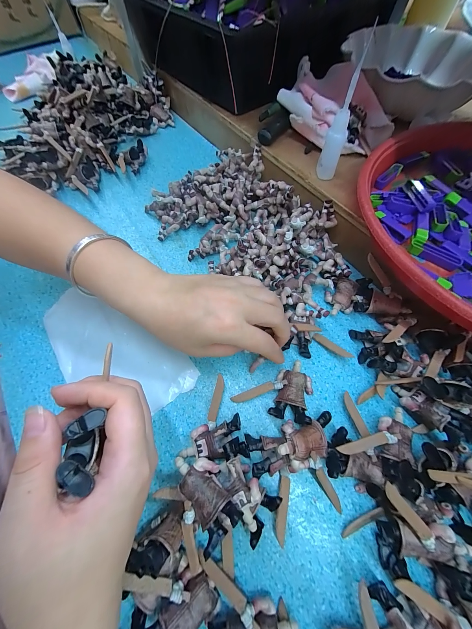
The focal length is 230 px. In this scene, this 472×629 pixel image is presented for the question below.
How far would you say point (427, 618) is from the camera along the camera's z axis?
0.486ft

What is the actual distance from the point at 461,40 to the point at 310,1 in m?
0.255

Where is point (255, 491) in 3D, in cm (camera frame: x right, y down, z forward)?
(1.5, 13.6, 17.6)

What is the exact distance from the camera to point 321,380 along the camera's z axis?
24.5cm

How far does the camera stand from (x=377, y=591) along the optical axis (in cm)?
16.4

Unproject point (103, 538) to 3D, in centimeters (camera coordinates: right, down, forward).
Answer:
(-6.3, 10.6, 11.0)

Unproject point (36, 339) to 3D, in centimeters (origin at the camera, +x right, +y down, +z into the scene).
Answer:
(-23.7, 3.0, 27.5)

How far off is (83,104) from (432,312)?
1.963 ft

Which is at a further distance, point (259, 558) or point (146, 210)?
point (146, 210)

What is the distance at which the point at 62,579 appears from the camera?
101 mm

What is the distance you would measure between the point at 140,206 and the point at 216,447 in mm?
361

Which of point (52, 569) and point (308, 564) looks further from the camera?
point (308, 564)

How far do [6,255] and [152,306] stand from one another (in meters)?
0.166

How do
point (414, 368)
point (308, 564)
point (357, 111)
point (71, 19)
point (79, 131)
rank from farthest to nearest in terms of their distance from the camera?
1. point (71, 19)
2. point (79, 131)
3. point (357, 111)
4. point (414, 368)
5. point (308, 564)

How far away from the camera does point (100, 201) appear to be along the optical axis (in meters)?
0.381

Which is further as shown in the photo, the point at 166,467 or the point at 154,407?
the point at 154,407

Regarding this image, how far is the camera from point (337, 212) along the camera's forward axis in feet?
0.944

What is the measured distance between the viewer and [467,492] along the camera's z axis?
17.6 centimetres

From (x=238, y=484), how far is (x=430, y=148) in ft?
1.447

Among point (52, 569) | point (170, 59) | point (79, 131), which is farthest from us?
point (170, 59)

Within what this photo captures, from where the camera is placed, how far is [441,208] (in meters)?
0.255

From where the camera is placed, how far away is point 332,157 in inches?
10.95

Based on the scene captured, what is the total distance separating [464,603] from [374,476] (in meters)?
0.074
